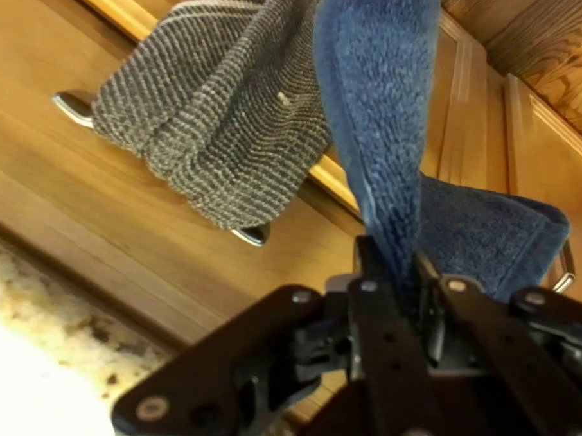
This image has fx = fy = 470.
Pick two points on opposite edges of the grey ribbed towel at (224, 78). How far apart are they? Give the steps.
Physical size ≈ 11.0 cm
Edge pixels: (157, 26), (321, 153)
Apparent size = √((321 - 157)² + (153 - 26)²) = 207 px
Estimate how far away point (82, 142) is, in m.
0.224
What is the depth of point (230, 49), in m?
0.248
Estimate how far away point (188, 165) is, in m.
0.222
